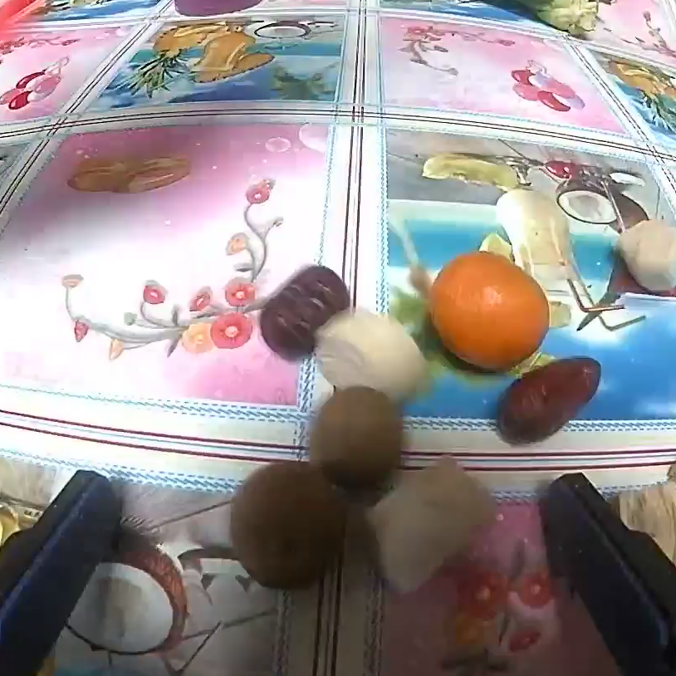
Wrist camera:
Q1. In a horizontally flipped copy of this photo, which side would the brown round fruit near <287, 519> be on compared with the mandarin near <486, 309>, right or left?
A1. right

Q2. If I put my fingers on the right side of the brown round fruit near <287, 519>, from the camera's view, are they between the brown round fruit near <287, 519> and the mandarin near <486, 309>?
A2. yes

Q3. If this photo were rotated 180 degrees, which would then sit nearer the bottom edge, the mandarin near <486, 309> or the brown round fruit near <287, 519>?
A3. the mandarin

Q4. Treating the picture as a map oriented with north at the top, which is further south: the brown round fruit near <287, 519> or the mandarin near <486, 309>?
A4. the brown round fruit

